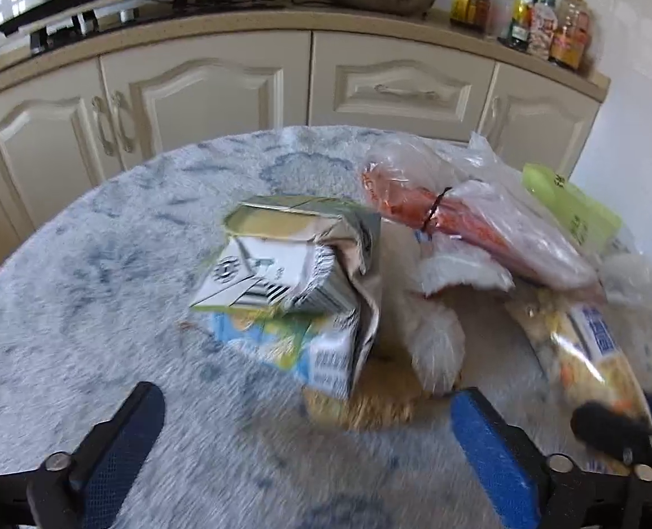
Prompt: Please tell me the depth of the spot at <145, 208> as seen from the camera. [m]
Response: 0.21 meters

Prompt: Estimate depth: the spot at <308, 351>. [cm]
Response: 10 centimeters

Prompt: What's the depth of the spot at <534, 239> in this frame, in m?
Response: 0.13 meters

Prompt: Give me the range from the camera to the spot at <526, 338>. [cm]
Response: 16 centimeters

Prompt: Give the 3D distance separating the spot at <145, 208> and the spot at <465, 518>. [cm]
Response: 25 centimeters

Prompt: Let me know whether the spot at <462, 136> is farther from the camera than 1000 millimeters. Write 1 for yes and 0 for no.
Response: 0

